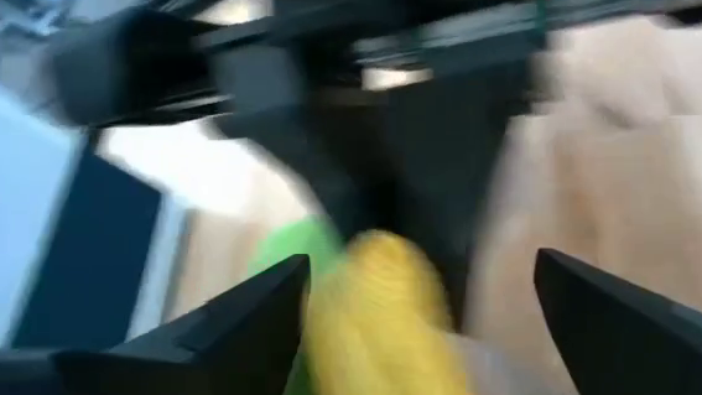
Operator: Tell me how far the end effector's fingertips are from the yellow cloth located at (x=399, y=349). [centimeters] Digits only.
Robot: 2
